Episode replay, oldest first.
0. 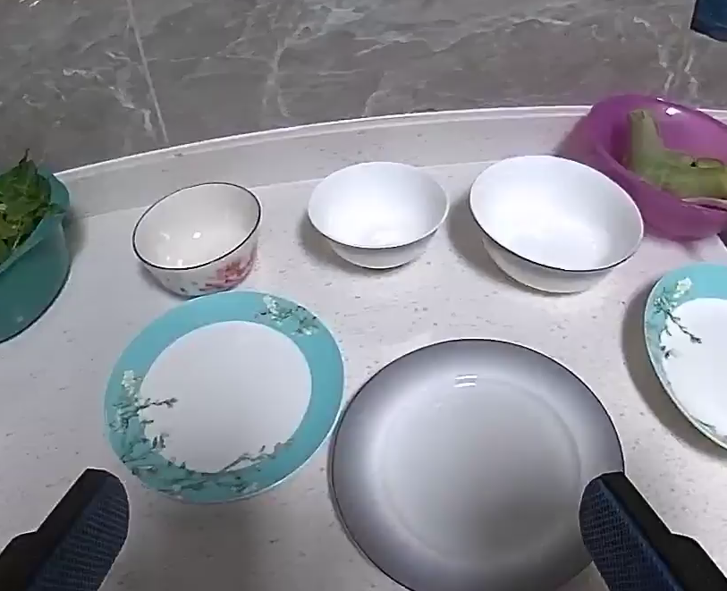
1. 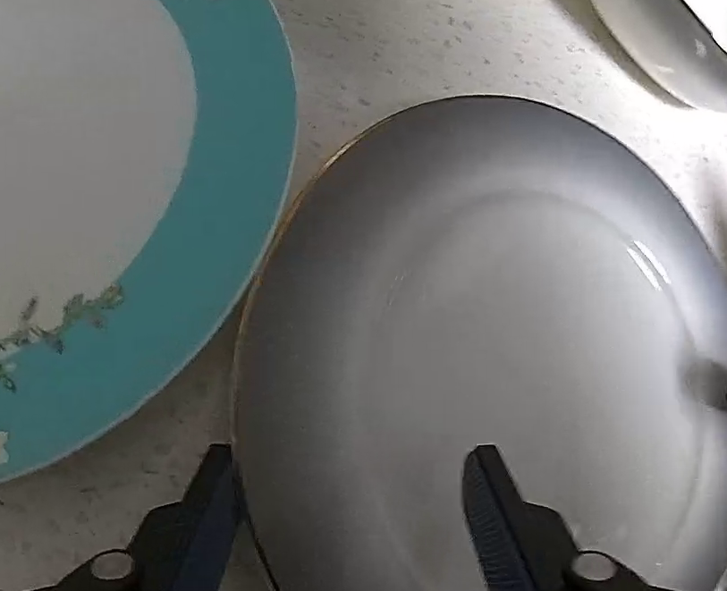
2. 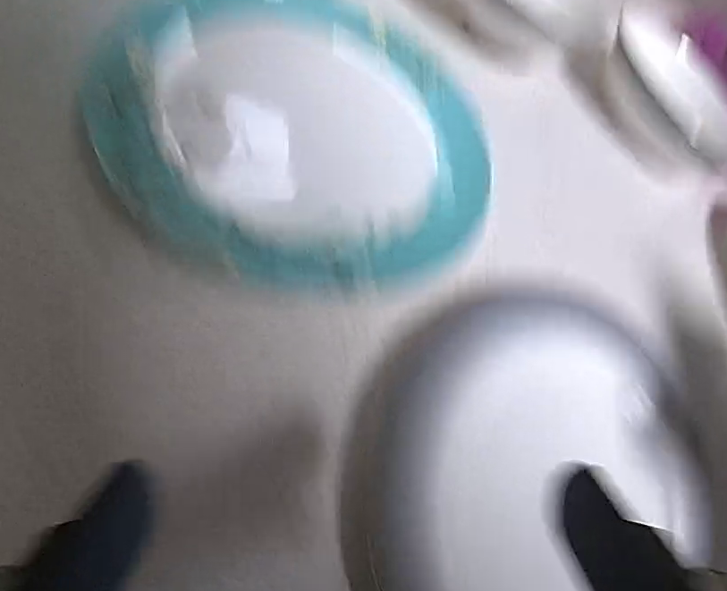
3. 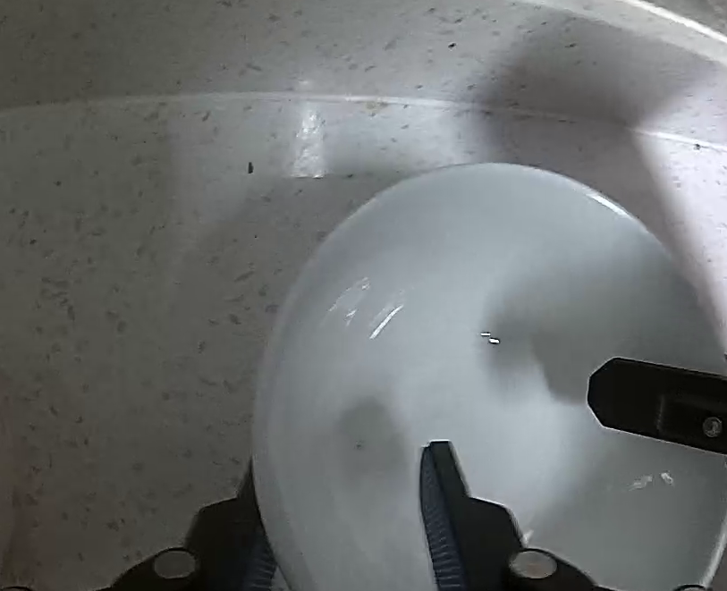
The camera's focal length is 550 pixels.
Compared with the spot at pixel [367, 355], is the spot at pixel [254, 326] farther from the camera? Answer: yes
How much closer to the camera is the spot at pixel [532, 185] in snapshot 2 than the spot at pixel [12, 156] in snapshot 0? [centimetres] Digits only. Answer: 22.2
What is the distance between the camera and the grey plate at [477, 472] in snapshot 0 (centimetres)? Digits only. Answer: 36.1
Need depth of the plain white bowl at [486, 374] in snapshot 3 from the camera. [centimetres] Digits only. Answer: 16.9
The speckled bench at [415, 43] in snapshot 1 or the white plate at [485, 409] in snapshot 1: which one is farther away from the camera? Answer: speckled bench
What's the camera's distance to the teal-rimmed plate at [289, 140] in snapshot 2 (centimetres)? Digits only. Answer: 23.4
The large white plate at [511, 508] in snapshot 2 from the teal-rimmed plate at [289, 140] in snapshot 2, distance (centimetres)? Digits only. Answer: 17.9
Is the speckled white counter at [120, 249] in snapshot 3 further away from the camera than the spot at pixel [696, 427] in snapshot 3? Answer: yes
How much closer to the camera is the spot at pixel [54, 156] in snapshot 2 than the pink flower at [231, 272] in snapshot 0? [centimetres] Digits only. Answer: 27.1
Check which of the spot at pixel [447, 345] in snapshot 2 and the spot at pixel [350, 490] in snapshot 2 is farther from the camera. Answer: spot at pixel [447, 345] in snapshot 2
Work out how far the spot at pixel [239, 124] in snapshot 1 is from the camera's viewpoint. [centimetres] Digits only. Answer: 13.4
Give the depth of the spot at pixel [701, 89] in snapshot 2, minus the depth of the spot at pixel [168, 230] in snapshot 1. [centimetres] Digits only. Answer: 29.6
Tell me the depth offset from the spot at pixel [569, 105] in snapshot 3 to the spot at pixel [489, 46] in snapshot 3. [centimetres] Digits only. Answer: -4.4
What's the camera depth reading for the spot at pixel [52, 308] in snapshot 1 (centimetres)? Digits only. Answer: 11.4
